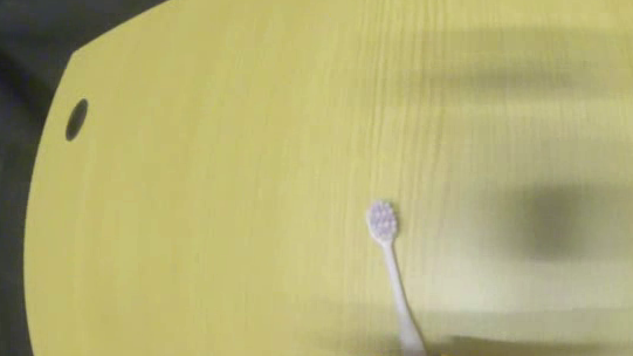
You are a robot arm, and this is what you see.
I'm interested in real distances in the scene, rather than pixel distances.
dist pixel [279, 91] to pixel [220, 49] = 7.2 centimeters
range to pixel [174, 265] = 21.3 centimeters
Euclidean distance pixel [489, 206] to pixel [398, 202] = 3.8 centimeters
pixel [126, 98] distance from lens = 28.3 centimeters
